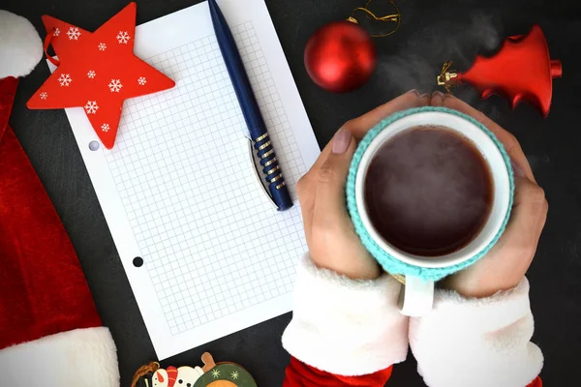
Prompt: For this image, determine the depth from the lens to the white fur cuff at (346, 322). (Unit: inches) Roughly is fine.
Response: 19 inches.

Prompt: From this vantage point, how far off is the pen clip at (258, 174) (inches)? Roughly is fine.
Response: 22 inches.

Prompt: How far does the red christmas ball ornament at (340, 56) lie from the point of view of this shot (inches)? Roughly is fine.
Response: 21 inches.

